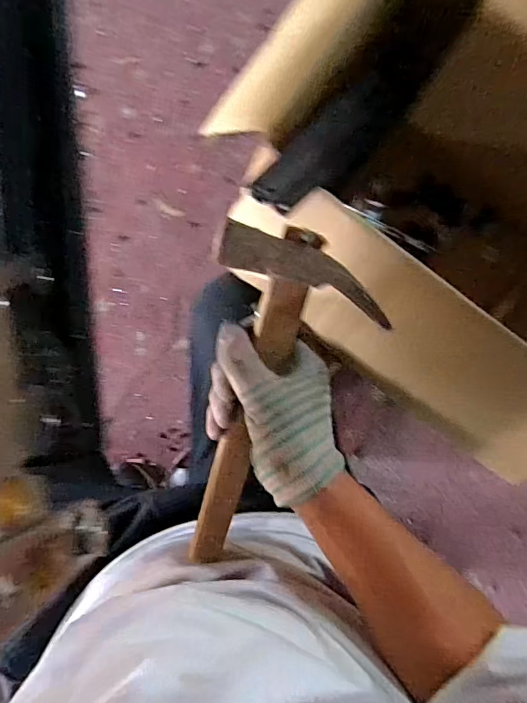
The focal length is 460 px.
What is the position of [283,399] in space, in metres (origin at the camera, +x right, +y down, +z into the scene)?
(0.014, 0.034, 0.315)

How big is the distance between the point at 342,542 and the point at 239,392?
13.3 centimetres

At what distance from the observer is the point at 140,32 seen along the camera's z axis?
41.92 inches

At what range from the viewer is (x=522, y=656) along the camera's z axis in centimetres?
28.4

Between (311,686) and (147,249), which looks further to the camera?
(147,249)

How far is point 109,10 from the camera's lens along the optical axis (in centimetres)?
105.0

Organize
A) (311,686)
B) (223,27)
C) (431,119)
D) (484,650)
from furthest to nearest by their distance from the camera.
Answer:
(223,27) → (431,119) → (484,650) → (311,686)

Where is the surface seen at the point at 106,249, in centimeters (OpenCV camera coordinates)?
(-34.6, -22.2, 102.8)

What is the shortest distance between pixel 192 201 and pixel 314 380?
817 mm

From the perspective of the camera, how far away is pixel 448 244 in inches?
25.43

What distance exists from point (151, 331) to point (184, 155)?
0.400 m

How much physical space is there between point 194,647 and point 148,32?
47.87 inches

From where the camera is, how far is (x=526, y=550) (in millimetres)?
1027

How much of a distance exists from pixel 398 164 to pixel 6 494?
638 millimetres

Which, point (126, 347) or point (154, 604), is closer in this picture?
point (154, 604)

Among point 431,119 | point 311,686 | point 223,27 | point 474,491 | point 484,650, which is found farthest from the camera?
point 223,27

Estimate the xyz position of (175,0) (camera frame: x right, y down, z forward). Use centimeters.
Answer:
(-20.2, -80.0, 109.2)

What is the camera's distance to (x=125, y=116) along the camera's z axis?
103.0 centimetres

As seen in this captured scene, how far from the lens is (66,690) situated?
28.2 centimetres

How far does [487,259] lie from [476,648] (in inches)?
19.62

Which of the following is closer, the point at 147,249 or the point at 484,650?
the point at 484,650

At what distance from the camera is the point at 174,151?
1050 millimetres

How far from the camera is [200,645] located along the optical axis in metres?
0.287
